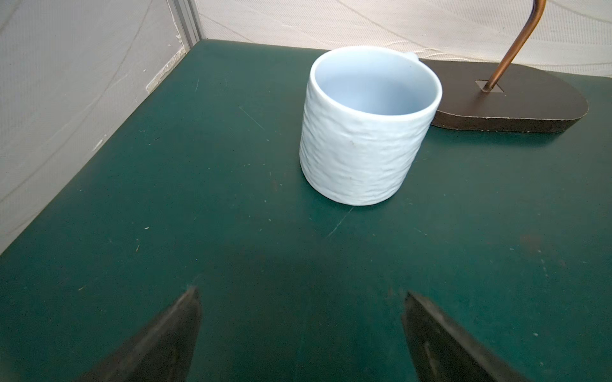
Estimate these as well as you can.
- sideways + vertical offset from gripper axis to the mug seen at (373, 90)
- 2.4 inches to the right, then 2.8 inches up
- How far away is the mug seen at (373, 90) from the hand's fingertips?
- 6.8 inches
